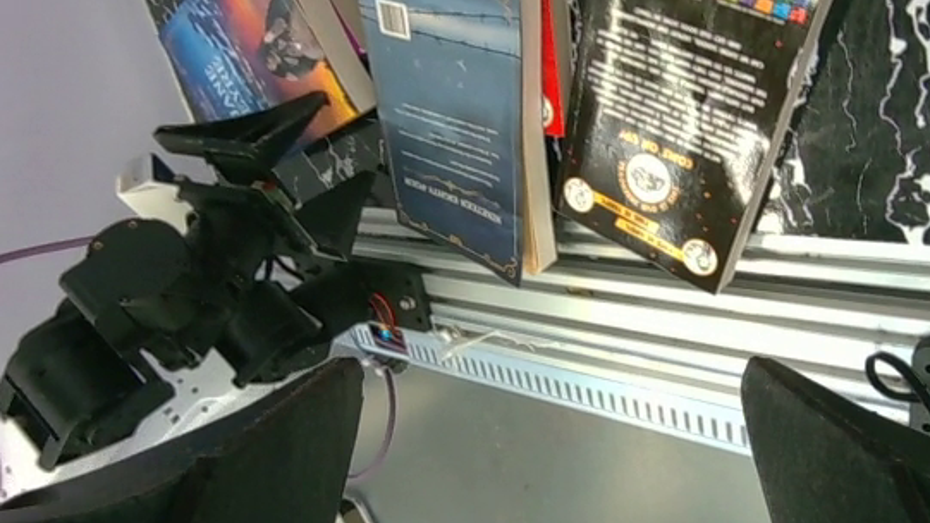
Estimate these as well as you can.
If the black book at (x=709, y=4) is struck on the side facing toward the blue book at (x=452, y=30), which way does it get knocked from the camera's view, right or left?
Answer:
right
Going sideways from the left border of the picture to the black book at (x=709, y=4), would the path cross the blue book at (x=452, y=30)'s horizontal position?
Answer:
yes
